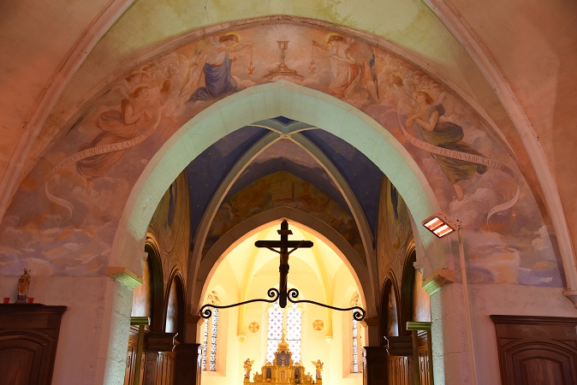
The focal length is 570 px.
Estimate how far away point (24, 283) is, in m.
5.828
